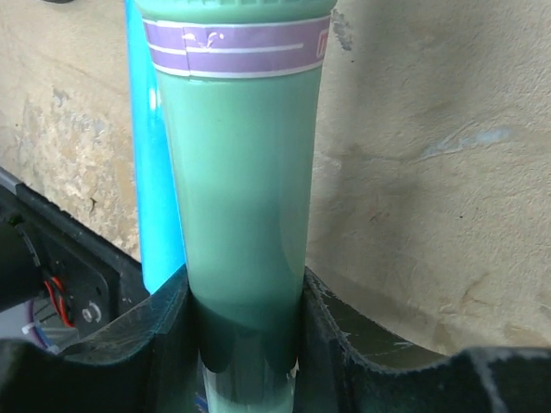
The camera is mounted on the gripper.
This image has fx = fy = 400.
Laterally, the green microphone located at (236, 45) lies away from the gripper tips by 0.1 cm left.
